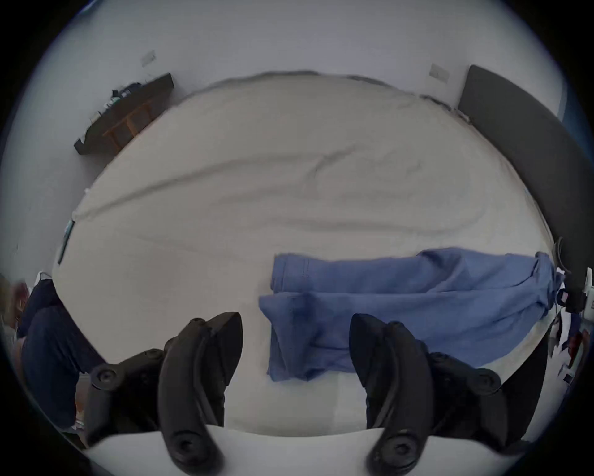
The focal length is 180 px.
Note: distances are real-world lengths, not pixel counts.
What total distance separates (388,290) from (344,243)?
0.229ft

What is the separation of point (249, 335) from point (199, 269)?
0.092 metres

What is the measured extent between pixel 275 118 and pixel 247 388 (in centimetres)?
50.1

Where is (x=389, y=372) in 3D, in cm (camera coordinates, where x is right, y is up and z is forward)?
(3.8, -5.5, 5.2)

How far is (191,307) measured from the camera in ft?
0.511

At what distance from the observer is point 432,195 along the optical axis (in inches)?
9.13

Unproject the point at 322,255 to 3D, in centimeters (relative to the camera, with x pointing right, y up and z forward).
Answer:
(2.7, -1.8, 18.4)

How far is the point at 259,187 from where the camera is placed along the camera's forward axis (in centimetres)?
23.5

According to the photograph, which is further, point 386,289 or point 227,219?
point 227,219

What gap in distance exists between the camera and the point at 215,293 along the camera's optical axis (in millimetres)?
164

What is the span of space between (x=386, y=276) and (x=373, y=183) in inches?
6.03

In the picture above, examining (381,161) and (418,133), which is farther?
(418,133)

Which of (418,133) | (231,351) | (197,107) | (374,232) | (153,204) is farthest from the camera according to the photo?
(197,107)

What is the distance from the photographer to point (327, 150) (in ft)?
0.927

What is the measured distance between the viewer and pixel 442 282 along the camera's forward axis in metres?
0.148

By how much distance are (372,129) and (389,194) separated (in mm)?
226

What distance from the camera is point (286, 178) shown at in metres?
0.244

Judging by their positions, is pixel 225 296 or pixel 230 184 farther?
pixel 230 184

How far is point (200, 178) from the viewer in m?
0.255

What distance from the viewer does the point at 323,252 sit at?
186 mm

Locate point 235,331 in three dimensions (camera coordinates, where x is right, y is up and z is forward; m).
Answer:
(-0.039, -0.059, 0.097)

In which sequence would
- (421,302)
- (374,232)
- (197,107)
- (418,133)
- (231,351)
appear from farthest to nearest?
(197,107) → (418,133) → (374,232) → (421,302) → (231,351)

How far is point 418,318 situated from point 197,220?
0.285 metres
